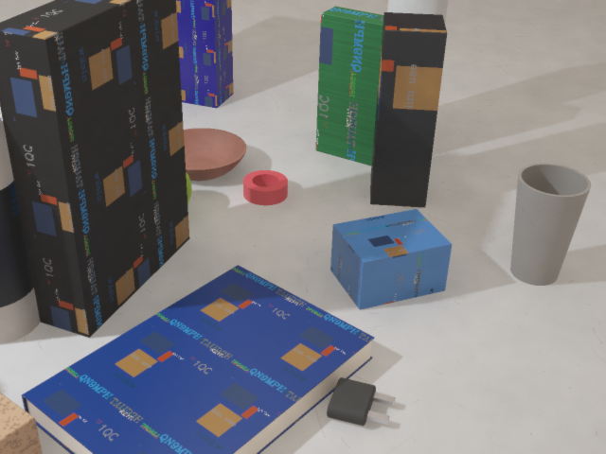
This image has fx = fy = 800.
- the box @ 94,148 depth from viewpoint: 26.1 in
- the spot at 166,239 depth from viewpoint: 32.2 in
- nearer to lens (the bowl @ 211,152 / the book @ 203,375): the book
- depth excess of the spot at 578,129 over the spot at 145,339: 17.9 in
